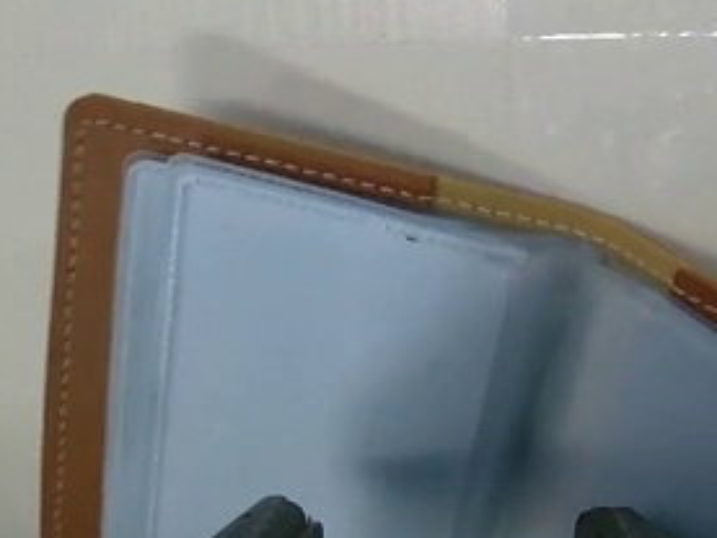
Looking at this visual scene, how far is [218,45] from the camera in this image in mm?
181

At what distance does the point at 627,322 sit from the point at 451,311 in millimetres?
25

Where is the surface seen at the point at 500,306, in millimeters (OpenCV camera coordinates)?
(20, 5, 144)

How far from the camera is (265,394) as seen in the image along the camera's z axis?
0.16m

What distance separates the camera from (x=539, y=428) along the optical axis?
0.15 metres

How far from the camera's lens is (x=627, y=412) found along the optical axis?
13.9cm

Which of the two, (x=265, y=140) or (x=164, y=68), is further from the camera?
(x=164, y=68)

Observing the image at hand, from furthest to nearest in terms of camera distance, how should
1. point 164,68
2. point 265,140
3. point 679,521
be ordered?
point 164,68, point 265,140, point 679,521

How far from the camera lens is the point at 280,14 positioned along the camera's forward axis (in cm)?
17.3

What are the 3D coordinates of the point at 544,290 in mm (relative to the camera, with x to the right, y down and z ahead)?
(27, 3, 144)

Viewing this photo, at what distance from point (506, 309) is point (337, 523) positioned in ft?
0.15

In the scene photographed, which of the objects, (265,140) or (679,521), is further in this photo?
(265,140)

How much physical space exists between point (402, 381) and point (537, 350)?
0.068 feet

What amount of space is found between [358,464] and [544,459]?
2.9 cm

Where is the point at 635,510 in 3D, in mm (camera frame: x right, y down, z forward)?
(39, 34, 136)

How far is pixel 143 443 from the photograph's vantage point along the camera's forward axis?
0.17 m

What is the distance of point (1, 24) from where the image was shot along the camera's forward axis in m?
0.20

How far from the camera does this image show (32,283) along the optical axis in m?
0.22

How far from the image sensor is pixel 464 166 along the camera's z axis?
0.16m

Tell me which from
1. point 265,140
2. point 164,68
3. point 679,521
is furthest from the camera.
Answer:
point 164,68

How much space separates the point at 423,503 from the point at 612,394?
0.118ft

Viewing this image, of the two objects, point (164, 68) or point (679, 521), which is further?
point (164, 68)

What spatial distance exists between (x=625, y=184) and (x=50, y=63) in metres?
0.11
